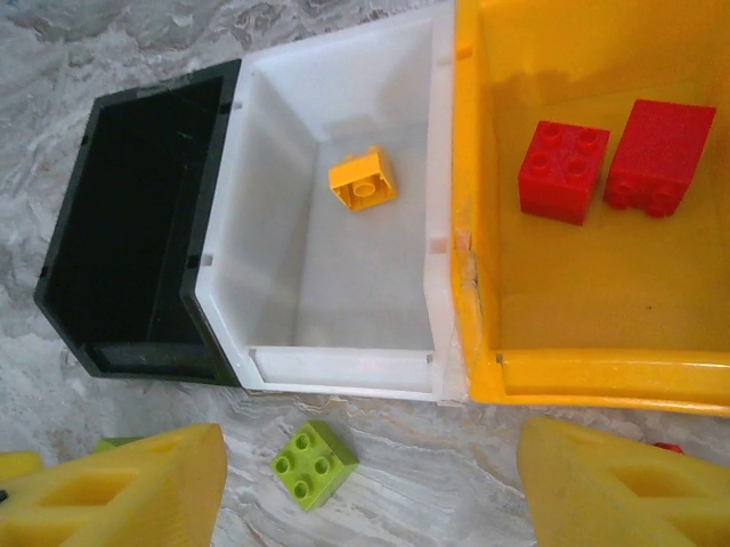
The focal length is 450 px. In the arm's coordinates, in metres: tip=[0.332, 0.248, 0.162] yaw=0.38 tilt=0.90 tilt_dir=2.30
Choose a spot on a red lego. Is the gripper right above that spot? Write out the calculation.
Red lego: pixel (655, 162)
Where the gripper would land: (487, 446)
Offset right in the picture ≈ 0.092 m
Offset up in the picture ≈ 0.114 m
Picture right, in the arm's axes = (cos(yaw), sin(yaw)) = (cos(0.38), sin(0.38)) = (0.929, 0.371)
Picture up, in the arm's axes = (-sin(yaw), cos(yaw)) = (-0.371, 0.929)
Move = offset right × picture right + offset up × picture up = 0.092 × (0.929, 0.371) + 0.114 × (-0.371, 0.929) = (0.043, 0.140) m
New position = tip + move = (0.332, 0.248) + (0.043, 0.140) = (0.375, 0.388) m
Distance to move = √(0.043² + 0.140²) = 0.146 m
Lined up (within 0.02 m)? 0.146 ≥ 0.02, so no
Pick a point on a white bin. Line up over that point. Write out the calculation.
White bin: pixel (325, 299)
Where the gripper would land: (487, 446)
Offset right in the picture ≈ -0.086 m
Offset up in the picture ≈ 0.086 m
Picture right, in the arm's axes = (cos(yaw), sin(yaw)) = (cos(0.38), sin(0.38)) = (0.929, 0.371)
Picture up, in the arm's axes = (-sin(yaw), cos(yaw)) = (-0.371, 0.929)
Move = offset right × picture right + offset up × picture up = -0.086 × (0.929, 0.371) + 0.086 × (-0.371, 0.929) = (-0.112, 0.048) m
New position = tip + move = (0.332, 0.248) + (-0.112, 0.048) = (0.220, 0.296) m
Distance to move = √((-0.112)² + 0.048²) = 0.122 m
Lined up to begin with (within 0.02 m)? 0.122 ≥ 0.02, so no
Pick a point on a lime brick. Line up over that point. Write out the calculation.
Lime brick: pixel (315, 462)
Where the gripper would land: (487, 446)
Offset right in the picture ≈ -0.082 m
Offset up in the picture ≈ -0.005 m
Picture right, in the arm's axes = (cos(yaw), sin(yaw)) = (cos(0.38), sin(0.38)) = (0.929, 0.371)
Picture up, in the arm's axes = (-sin(yaw), cos(yaw)) = (-0.371, 0.929)
Move = offset right × picture right + offset up × picture up = -0.082 × (0.929, 0.371) + (-0.005) × (-0.371, 0.929) = (-0.074, -0.035) m
New position = tip + move = (0.332, 0.248) + (-0.074, -0.035) = (0.258, 0.213) m
Distance to move = √((-0.074)² + (-0.035)²) = 0.082 m
Lined up to begin with (within 0.02 m)? 0.082 ≥ 0.02, so no
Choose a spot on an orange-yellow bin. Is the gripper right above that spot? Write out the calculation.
Orange-yellow bin: pixel (605, 312)
Where the gripper would land: (487, 446)
Offset right in the picture ≈ 0.063 m
Offset up in the picture ≈ 0.058 m
Picture right, in the arm's axes = (cos(yaw), sin(yaw)) = (cos(0.38), sin(0.38)) = (0.929, 0.371)
Picture up, in the arm's axes = (-sin(yaw), cos(yaw)) = (-0.371, 0.929)
Move = offset right × picture right + offset up × picture up = 0.063 × (0.929, 0.371) + 0.058 × (-0.371, 0.929) = (0.037, 0.077) m
New position = tip + move = (0.332, 0.248) + (0.037, 0.077) = (0.369, 0.325) m
Distance to move = √(0.037² + 0.077²) = 0.085 m
Lined up (within 0.02 m)? 0.085 ≥ 0.02, so no
